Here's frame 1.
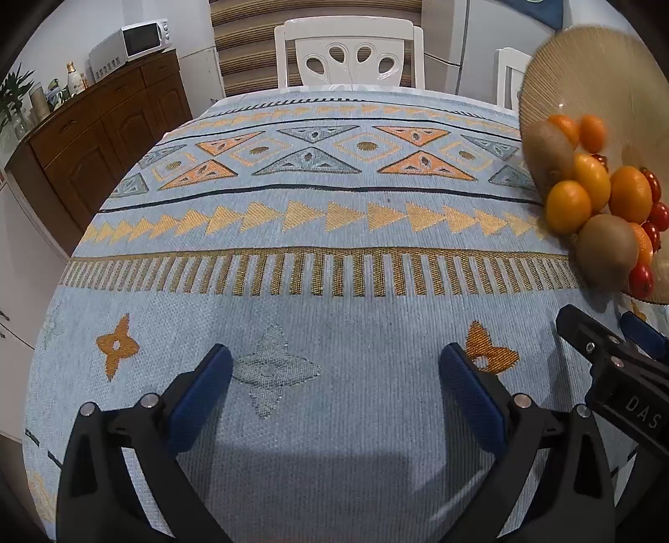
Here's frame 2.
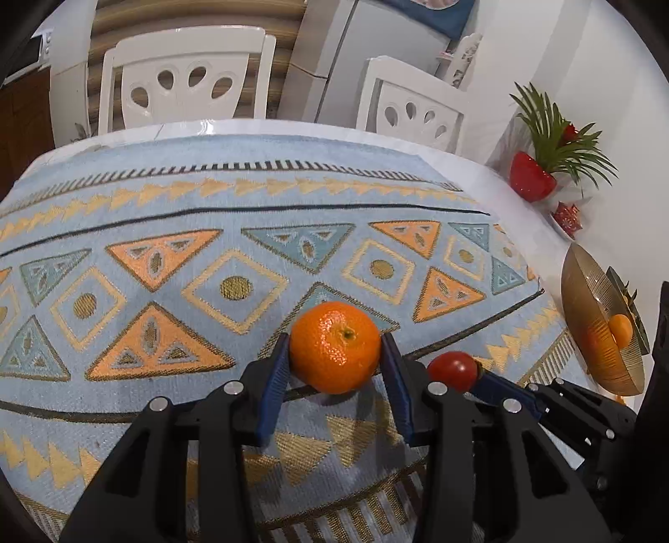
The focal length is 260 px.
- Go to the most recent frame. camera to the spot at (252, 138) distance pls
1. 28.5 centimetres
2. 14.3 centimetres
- 1
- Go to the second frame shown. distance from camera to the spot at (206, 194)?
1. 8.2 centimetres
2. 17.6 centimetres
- 2
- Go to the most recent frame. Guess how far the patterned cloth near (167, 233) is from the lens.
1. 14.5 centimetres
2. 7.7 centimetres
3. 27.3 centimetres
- 1
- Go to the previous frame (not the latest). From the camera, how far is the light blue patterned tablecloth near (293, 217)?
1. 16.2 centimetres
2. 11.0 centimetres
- 1
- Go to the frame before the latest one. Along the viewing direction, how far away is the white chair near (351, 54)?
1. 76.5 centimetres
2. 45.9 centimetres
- 2
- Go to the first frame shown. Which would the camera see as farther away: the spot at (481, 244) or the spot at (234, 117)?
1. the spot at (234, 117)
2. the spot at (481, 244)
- 1
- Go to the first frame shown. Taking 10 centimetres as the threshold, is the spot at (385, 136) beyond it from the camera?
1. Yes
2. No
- 1
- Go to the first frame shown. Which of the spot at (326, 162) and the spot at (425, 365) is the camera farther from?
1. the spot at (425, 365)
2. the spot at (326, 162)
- 2
